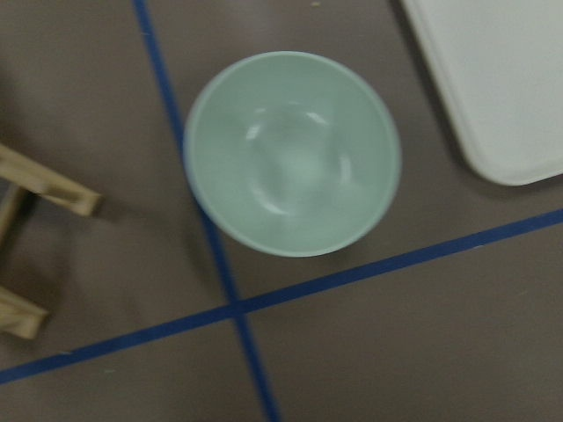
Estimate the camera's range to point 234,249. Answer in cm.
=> 31.9 cm
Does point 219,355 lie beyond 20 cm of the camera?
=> Yes
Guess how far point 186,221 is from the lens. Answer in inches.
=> 12.8 in
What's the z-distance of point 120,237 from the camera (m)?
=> 0.329 m
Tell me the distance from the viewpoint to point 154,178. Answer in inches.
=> 12.9 in
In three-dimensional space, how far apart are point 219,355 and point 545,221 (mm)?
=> 268 mm
